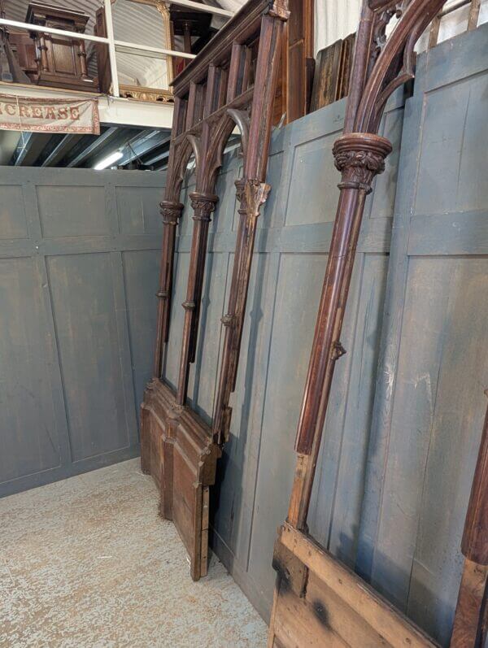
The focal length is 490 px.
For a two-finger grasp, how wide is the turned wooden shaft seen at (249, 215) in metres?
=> 0.10 m.
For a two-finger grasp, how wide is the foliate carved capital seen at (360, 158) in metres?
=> 0.21 m.
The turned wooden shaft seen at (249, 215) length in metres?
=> 2.09 m.
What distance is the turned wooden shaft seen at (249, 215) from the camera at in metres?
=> 2.40 m.
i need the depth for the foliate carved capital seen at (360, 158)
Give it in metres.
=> 1.68 m.
